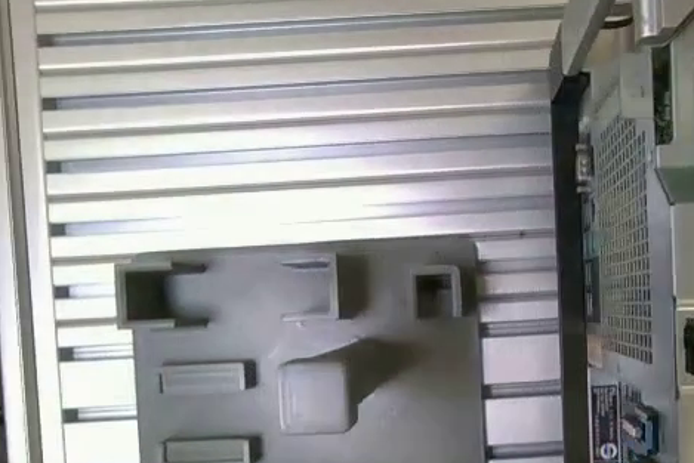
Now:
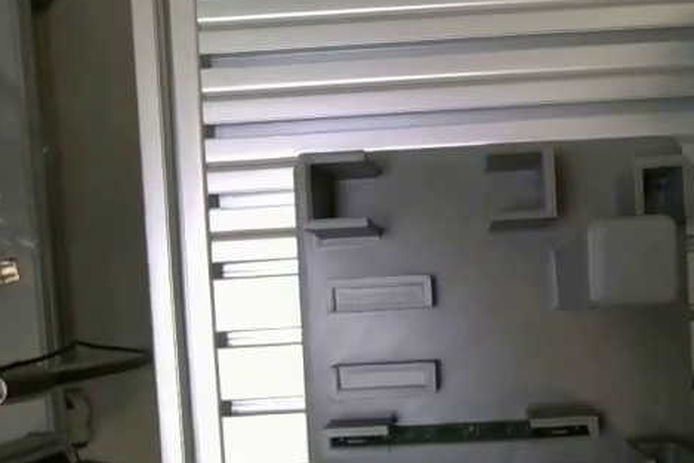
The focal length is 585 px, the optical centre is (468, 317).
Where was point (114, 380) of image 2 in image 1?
hidden
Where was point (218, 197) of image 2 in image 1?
[64, 288]
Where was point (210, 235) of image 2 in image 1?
[57, 323]
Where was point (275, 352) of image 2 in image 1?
[119, 426]
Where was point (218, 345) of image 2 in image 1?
[65, 420]
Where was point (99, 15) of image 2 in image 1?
hidden
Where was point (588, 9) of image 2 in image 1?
[392, 120]
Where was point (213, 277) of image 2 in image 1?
[61, 359]
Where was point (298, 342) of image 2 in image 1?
[135, 418]
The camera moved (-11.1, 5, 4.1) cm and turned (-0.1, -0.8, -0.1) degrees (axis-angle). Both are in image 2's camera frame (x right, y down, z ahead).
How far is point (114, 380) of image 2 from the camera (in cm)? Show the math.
Same point in image 1: hidden, so can't triangulate
Estimated depth ≈ 120.4 cm
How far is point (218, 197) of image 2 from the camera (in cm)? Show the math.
Same point in image 1: (64, 288)
Lens distortion: small
Corrected for the turn = (64, 288) rotated by (0.1, 0.8, 0.1) degrees = (76, 287)
Shift in x = 76 - 218 = -142 px
Pixels from centre = 76 - 468 = -392 px
Depth = (focal length · move right - pixels from centre · move ahead) / shift = (585 · (-11.1) - (-392) · 4.1) / (-142) = (-6493.5 - (-1607.2)) / (-142) = -4886.3 / (-142) = 34.4 cm
